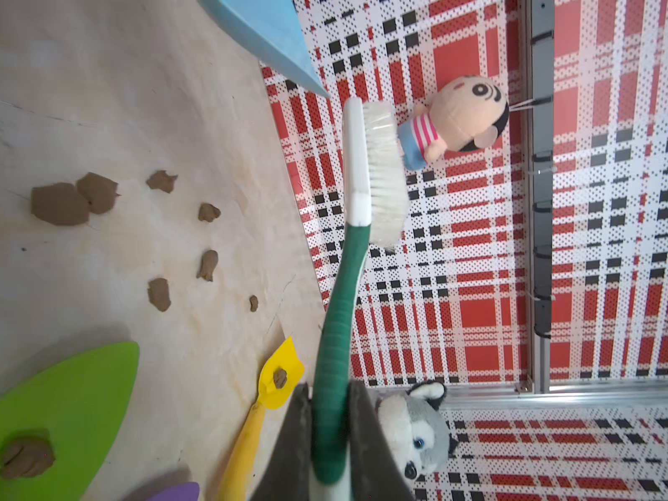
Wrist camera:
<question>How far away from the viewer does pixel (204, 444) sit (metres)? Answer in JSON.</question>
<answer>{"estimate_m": 0.259}</answer>
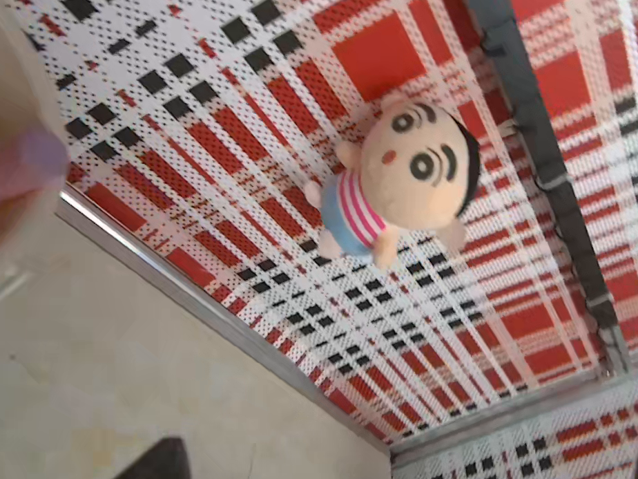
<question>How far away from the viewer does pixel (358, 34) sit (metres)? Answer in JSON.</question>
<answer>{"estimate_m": 0.424}</answer>
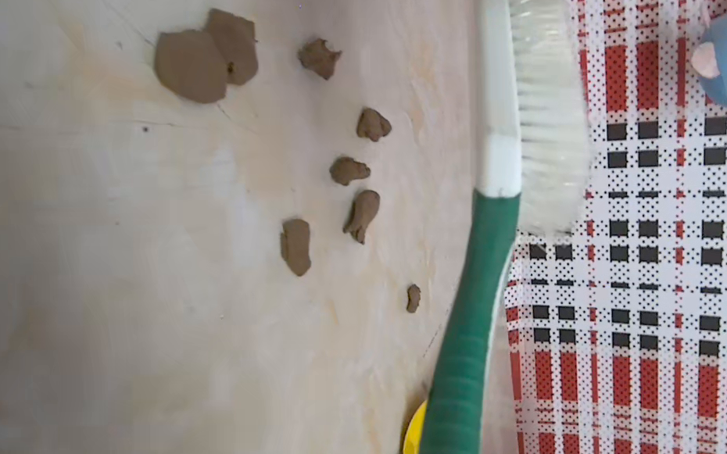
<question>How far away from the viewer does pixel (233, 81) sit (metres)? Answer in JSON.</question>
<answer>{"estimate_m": 0.227}</answer>
